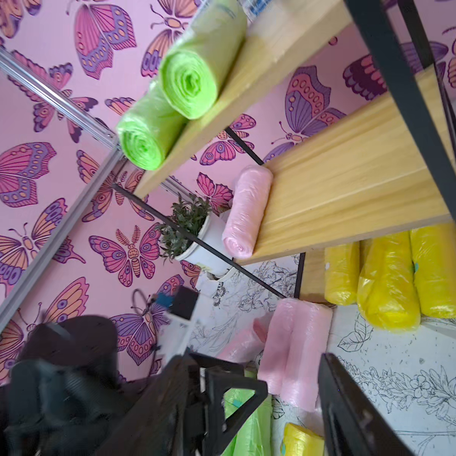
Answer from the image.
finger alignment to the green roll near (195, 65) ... 1.7 inches to the left; 4.0 inches up
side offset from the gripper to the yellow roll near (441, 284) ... 8.5 inches to the right
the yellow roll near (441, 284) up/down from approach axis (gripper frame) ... 4.0 inches down
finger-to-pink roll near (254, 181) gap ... 12.6 inches
